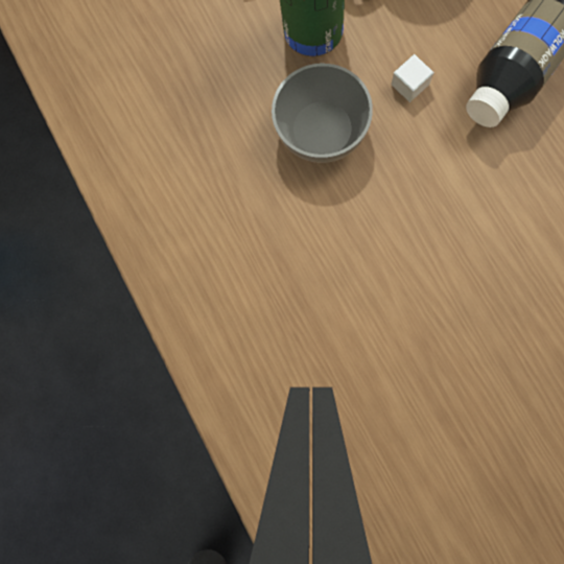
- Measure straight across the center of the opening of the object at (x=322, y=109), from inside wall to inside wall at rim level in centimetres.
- Approximately 7.5 cm.
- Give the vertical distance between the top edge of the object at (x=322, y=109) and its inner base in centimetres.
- Approximately 3.2 cm.
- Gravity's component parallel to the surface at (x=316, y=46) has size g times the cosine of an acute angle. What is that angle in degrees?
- Approximately 0°.
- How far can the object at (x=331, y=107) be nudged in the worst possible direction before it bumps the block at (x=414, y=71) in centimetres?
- Approximately 3.3 cm.
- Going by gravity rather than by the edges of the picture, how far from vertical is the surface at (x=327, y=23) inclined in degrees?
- Approximately 0°.
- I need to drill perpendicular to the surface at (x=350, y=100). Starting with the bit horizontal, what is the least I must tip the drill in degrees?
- Approximately 32°.
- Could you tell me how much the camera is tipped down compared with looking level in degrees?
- Approximately 79°.
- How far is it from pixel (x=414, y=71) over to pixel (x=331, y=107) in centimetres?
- Approximately 7.4 cm.
